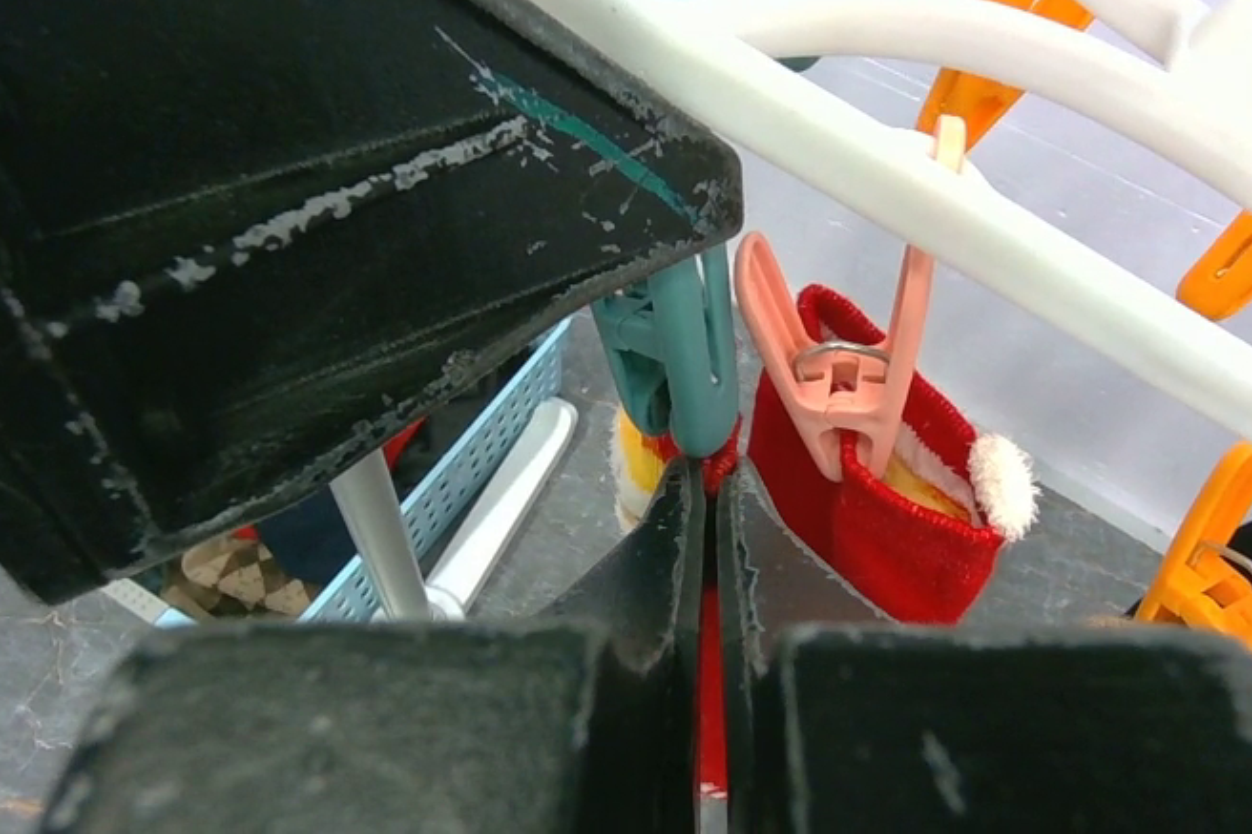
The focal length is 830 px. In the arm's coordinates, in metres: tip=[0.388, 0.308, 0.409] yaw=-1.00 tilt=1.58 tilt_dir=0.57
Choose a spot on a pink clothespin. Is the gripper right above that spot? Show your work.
Pink clothespin: at (848, 386)
Spot straight below the gripper: (714, 471)
Gap right in the picture ≈ 0.022 m
Gap up in the picture ≈ 0.008 m
Picture right, in the arm's axes = (cos(yaw), sin(yaw)) = (cos(-1.00), sin(-1.00)) = (0.540, -0.841)
Picture up, in the arm's axes = (-sin(yaw), cos(yaw)) = (0.841, 0.540)
Move = gap right × picture right + gap up × picture up = 0.022 × (0.540, -0.841) + 0.008 × (0.841, 0.540) = (0.019, -0.014) m
Goal = tip + move = (0.388, 0.308) + (0.019, -0.014) = (0.407, 0.294) m
Distance to move = √(0.019² + (-0.014)²) = 0.024 m
Lined up (within 0.02 m)? 0.024 ≥ 0.02, so no
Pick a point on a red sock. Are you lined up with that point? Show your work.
Red sock: at (873, 520)
Spot straight below the gripper: (714, 471)
Gap right in the picture ≈ 0.030 m
Gap up in the picture ≈ -0.006 m
Picture right, in the arm's axes = (cos(yaw), sin(yaw)) = (cos(-1.00), sin(-1.00)) = (0.540, -0.841)
Picture up, in the arm's axes = (-sin(yaw), cos(yaw)) = (0.841, 0.540)
Move = gap right × picture right + gap up × picture up = 0.030 × (0.540, -0.841) + (-0.006) × (0.841, 0.540) = (0.011, -0.028) m
Goal = tip + move = (0.388, 0.308) + (0.011, -0.028) = (0.399, 0.280) m
Distance to move = √(0.011² + (-0.028)²) = 0.030 m
Lined up (within 0.02 m)? 0.030 ≥ 0.02, so no
